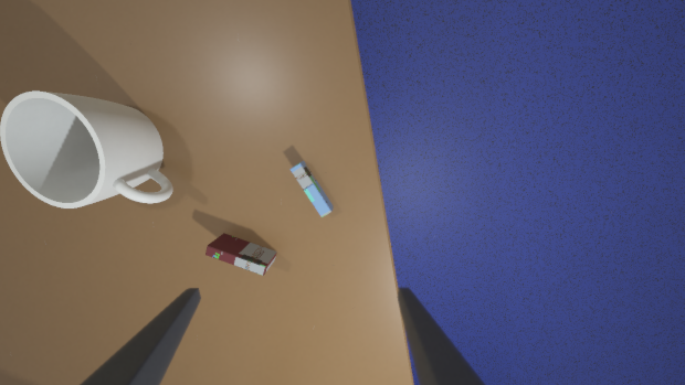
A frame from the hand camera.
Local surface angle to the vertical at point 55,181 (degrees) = 2
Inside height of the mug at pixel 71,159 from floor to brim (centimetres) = 8.0
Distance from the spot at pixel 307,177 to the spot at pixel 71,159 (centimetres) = 23.9
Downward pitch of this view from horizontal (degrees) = 76
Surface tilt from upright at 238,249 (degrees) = 1
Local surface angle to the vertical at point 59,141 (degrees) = 5
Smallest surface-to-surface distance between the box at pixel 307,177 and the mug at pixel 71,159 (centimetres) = 11.9
